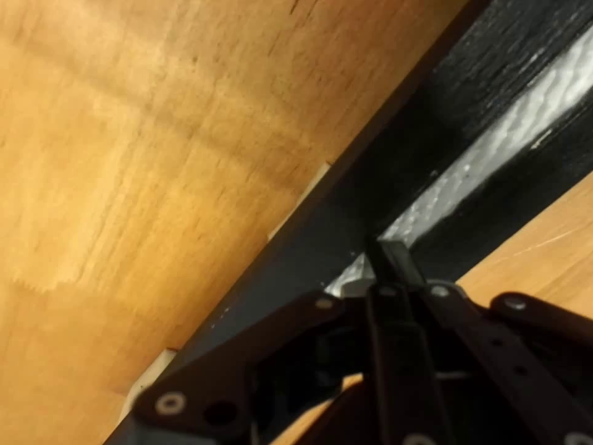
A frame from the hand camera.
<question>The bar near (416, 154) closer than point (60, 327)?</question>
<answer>yep</answer>
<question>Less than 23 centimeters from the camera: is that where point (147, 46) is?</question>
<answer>yep</answer>
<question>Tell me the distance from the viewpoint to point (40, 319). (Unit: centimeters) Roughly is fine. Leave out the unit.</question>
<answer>29</answer>
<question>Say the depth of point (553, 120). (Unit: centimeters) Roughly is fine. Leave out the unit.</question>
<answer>14</answer>
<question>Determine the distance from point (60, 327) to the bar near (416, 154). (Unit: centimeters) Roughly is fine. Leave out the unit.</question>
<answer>25</answer>
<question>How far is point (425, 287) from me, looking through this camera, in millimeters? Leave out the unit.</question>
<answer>130</answer>
